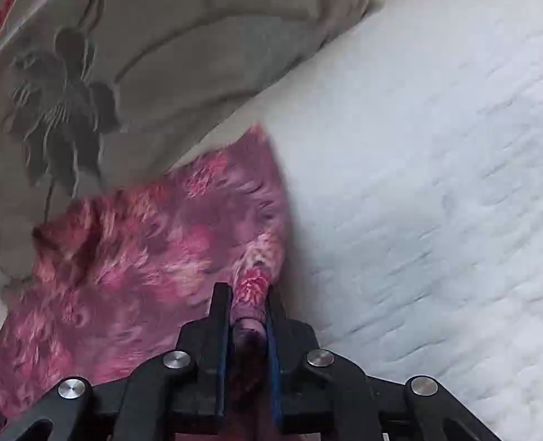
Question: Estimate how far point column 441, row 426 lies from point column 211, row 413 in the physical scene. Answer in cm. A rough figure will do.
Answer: About 5 centimeters

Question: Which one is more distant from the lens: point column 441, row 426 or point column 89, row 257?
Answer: Point column 89, row 257

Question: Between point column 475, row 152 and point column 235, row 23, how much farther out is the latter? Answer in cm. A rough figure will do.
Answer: About 9 centimeters

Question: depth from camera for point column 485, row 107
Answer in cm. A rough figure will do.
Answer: About 16 centimeters

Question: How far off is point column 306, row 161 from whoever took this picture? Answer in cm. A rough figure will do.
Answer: About 22 centimeters

